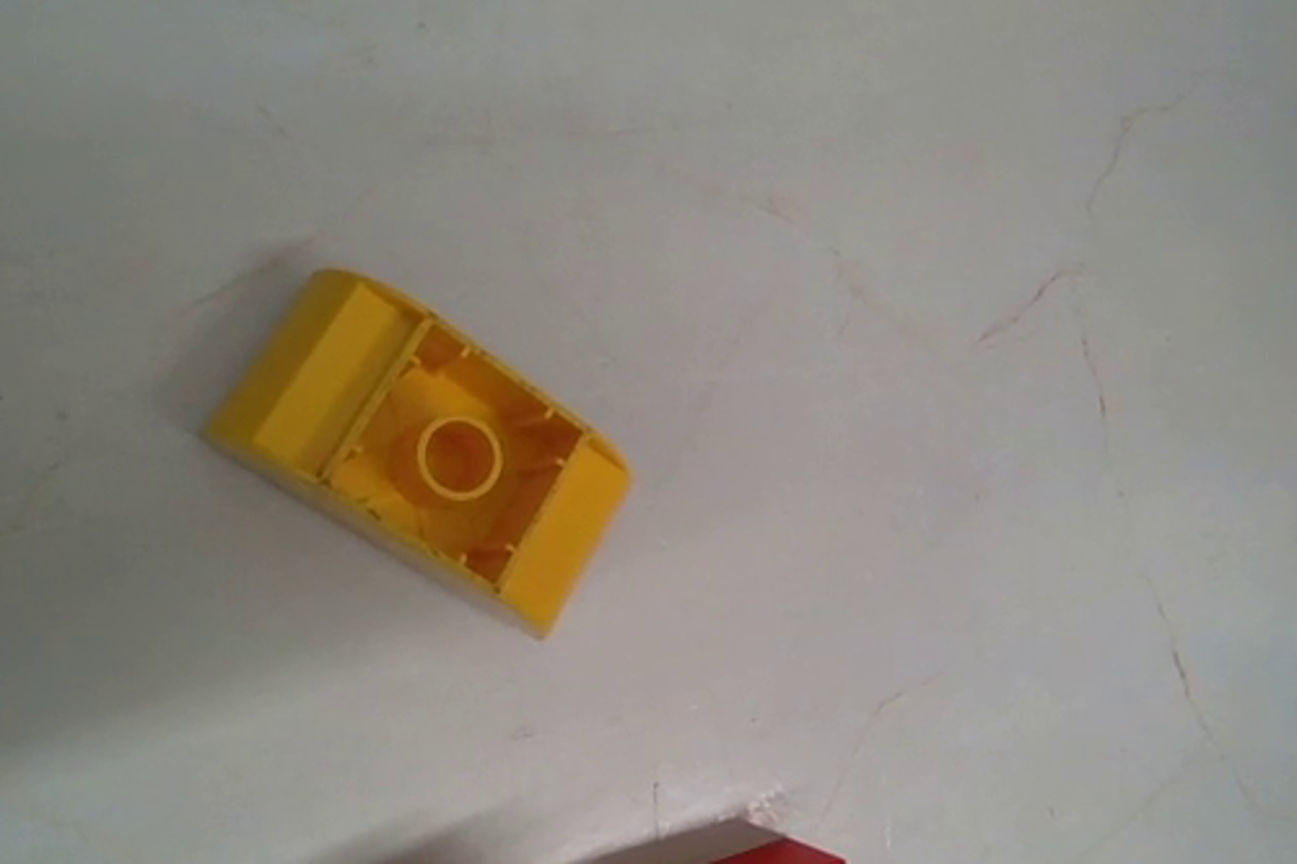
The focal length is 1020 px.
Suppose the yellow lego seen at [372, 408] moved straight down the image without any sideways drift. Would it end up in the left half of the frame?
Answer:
yes
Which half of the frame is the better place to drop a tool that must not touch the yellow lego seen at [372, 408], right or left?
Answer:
right
